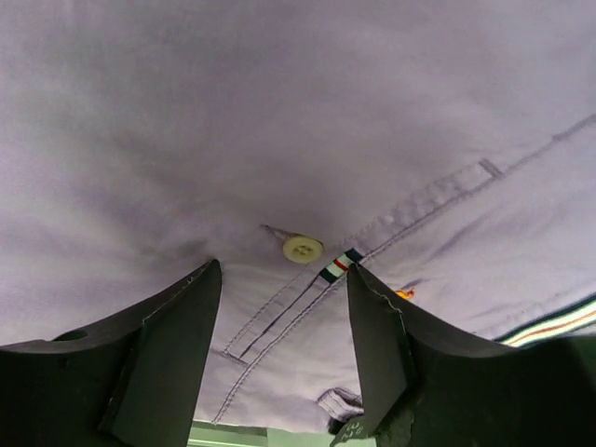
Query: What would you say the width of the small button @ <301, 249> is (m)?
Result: 0.015 m.
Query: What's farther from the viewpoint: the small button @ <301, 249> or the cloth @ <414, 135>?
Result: The small button.
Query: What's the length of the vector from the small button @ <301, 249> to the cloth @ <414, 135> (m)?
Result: 0.055 m.
